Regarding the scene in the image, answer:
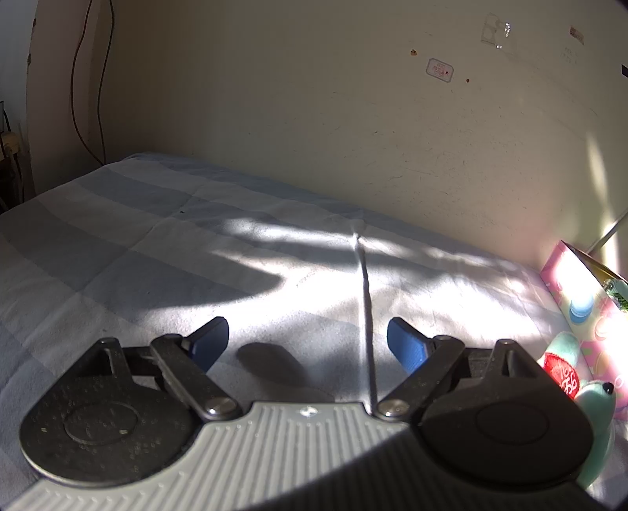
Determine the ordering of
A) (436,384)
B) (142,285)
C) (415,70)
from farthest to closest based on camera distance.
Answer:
(415,70), (142,285), (436,384)

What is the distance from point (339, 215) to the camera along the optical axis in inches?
13.86

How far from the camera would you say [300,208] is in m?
0.342

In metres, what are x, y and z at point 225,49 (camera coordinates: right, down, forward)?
(-0.111, -0.280, 0.322)

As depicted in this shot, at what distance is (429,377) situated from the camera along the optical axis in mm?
71

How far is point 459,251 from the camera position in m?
0.355

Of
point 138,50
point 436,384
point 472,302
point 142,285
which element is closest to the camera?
point 436,384

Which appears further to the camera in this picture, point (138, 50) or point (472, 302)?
point (138, 50)

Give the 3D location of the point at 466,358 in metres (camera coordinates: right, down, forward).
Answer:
(0.052, 0.034, 0.080)

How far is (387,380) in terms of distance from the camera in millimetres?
165

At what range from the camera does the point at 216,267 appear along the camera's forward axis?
22.0cm

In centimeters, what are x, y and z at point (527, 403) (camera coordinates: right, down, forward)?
(5.0, 3.4, 4.6)

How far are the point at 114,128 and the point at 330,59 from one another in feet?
1.269

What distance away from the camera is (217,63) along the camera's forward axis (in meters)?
0.334

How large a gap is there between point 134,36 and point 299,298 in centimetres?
48.3

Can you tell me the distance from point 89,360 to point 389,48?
1.314 feet

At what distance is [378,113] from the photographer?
33.6 cm

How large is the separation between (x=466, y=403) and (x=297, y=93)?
14.94 inches

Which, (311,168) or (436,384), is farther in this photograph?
(311,168)

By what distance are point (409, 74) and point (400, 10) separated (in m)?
0.090

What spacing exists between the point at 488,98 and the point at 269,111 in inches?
11.66

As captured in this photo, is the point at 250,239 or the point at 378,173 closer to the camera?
the point at 250,239

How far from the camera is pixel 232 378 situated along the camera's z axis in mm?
145
